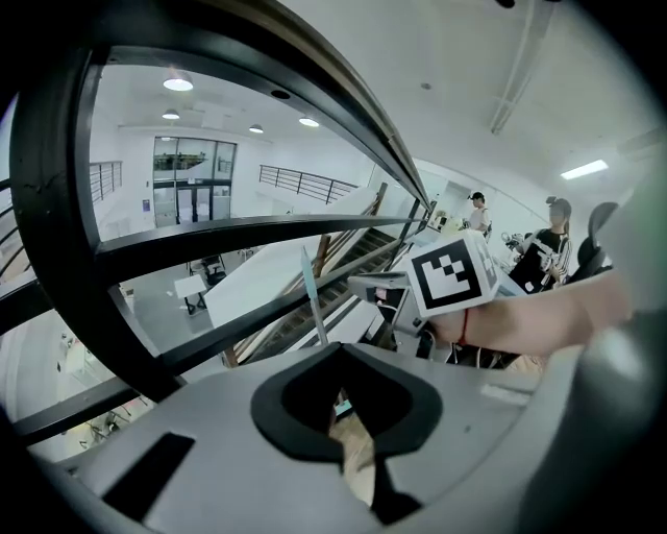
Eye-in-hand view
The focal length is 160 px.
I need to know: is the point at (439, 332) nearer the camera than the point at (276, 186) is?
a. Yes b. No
a.
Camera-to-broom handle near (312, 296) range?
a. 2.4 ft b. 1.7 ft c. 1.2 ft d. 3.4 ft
c.
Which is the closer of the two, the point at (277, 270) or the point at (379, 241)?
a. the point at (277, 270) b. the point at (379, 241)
a.
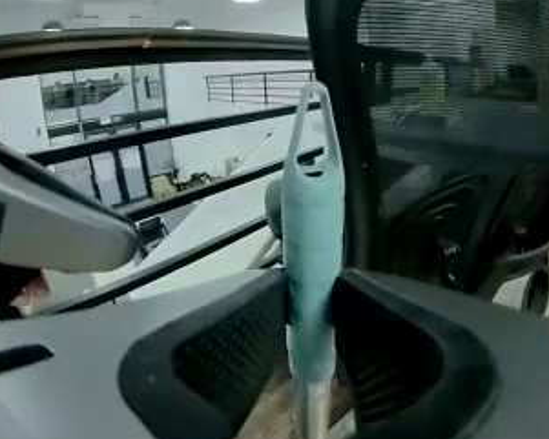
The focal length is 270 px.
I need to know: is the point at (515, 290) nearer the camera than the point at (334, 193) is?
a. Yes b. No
b.
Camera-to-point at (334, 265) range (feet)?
0.4 ft
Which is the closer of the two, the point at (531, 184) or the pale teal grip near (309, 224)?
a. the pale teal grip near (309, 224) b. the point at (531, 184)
a.
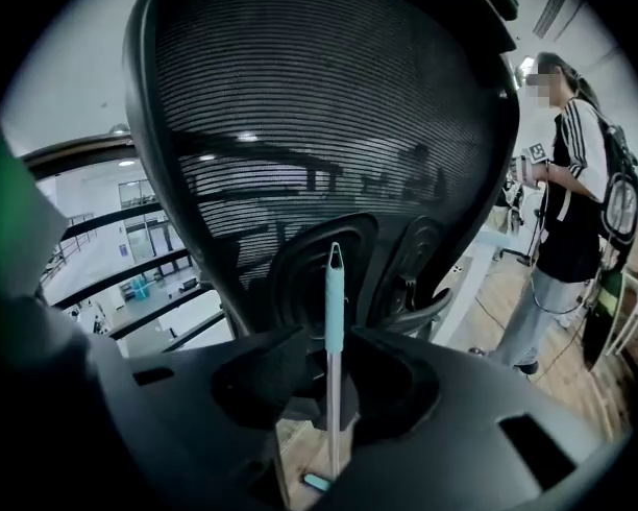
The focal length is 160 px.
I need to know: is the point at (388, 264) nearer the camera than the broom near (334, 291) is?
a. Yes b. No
b.
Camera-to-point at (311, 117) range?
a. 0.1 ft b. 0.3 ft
b.
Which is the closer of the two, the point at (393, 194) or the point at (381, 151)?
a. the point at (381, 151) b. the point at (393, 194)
a.
